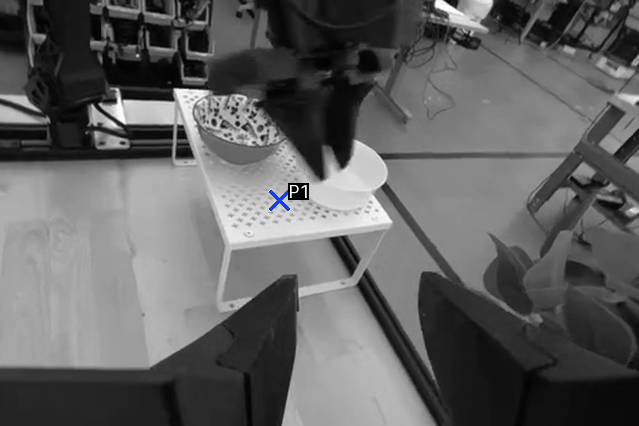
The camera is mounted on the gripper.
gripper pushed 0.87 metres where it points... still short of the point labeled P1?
No

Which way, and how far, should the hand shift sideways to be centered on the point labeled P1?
0.058 metres left or so.

